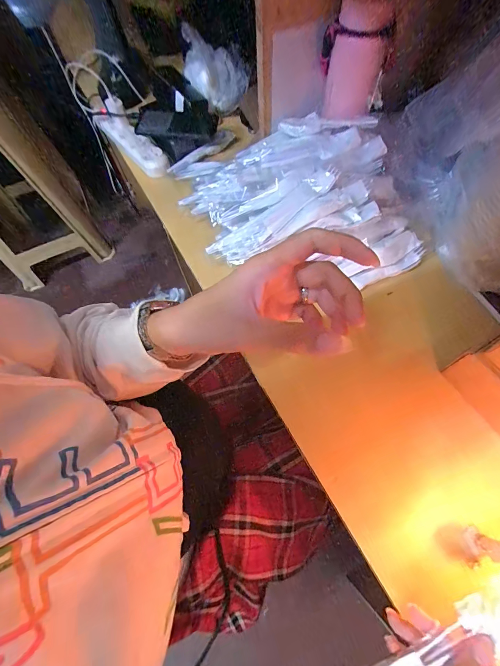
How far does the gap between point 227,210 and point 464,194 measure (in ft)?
1.194

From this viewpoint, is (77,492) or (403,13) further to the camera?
(403,13)

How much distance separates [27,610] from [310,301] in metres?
0.237

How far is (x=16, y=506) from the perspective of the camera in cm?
15.8

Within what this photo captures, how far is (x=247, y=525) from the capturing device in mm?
397

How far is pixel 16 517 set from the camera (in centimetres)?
15.5

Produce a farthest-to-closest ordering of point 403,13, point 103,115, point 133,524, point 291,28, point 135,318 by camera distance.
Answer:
point 103,115
point 291,28
point 403,13
point 135,318
point 133,524

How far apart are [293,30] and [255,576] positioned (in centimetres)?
74.4

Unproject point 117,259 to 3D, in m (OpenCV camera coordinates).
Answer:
(-0.556, -0.311, 1.275)

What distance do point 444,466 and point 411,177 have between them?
422 mm

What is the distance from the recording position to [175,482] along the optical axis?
0.252 m

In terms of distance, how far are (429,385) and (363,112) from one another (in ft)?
1.368

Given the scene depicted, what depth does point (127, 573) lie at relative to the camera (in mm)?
193

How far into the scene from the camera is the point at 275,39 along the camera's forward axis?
431 mm

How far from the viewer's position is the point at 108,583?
0.183 meters

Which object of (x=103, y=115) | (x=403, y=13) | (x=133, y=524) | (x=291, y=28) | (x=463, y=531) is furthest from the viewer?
(x=103, y=115)

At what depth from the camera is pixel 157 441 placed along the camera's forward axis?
0.831 ft

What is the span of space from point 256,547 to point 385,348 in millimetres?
326

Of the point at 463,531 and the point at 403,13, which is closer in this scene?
the point at 463,531

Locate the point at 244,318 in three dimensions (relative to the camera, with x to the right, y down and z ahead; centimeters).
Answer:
(-0.4, -1.0, 21.8)

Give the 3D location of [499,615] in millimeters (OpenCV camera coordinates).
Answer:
(183, 208, 223)

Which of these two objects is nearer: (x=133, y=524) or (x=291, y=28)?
(x=133, y=524)

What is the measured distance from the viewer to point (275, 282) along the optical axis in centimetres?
20.1
